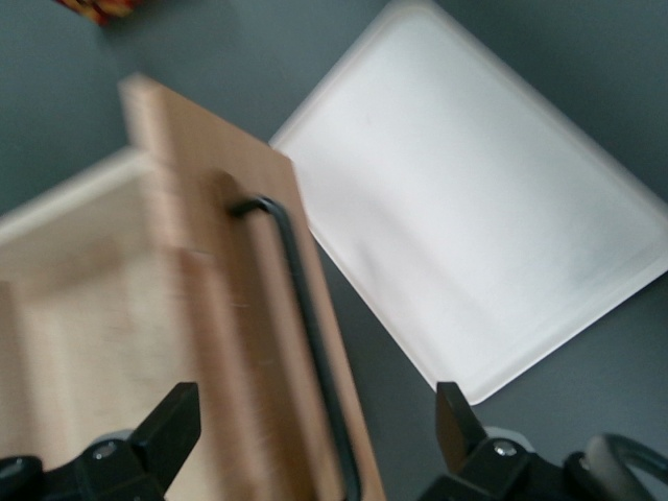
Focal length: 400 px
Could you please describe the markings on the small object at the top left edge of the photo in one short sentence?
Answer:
It has blotchy red and yellow markings with some darker patches.
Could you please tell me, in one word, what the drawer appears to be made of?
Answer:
Wood
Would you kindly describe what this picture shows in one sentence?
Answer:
A robot gripper is above a dark grey surface with an open wooden drawer that has a black handle, next to a white rectangular tray or board.
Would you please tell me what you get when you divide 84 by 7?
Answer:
84 divided by 7 is 12.
How far is the surface at (620, 76) from me, looking through this camera, in inches? Number only.
Answer:
15.2
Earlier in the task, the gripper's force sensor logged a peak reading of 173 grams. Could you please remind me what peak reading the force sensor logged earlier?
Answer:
173 grams
